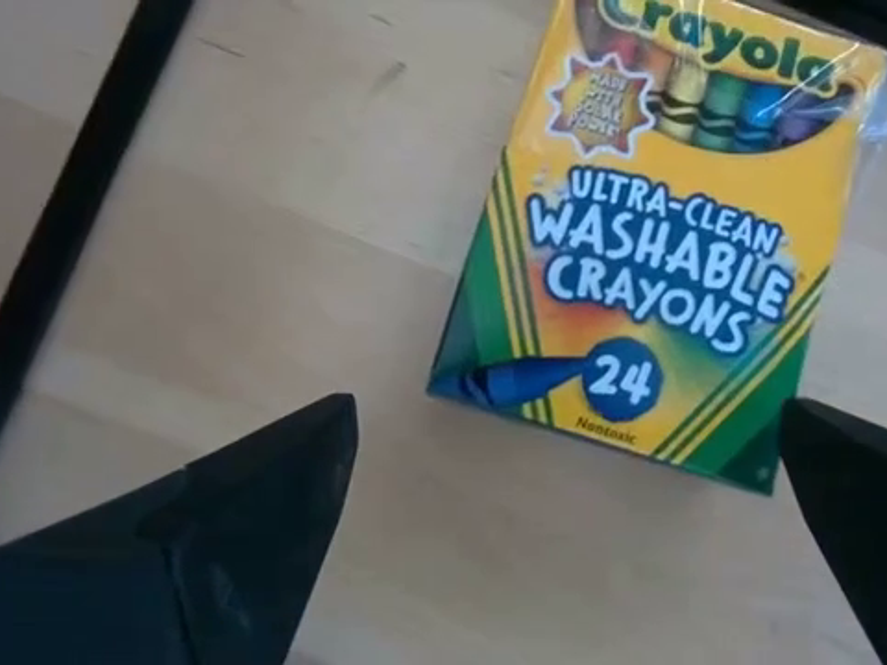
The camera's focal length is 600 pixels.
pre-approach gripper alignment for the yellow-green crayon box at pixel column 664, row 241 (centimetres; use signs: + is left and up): -2, 3
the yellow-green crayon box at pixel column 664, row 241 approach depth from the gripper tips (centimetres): 2
